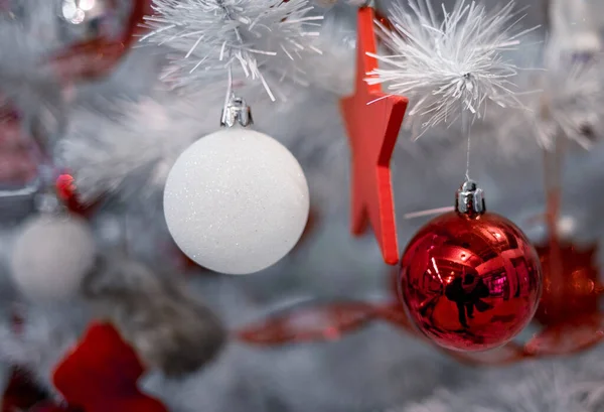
The estimated width of the red christmas ball ornament @ (469, 276) is 2 inches.
Physically, the red star ornament @ (372, 144) is about 4 inches in length.
The 3D distance between the ornament loop @ (470, 199) and the red star ornament @ (372, 144) comes to 2 inches.
The small white bauble @ (237, 201) is approximately 2 inches in width.
Looking through the camera, the red christmas ball ornament @ (469, 276) is about 10 inches away.
The distance from the camera to the small white bauble @ (237, 201) is 11 inches.
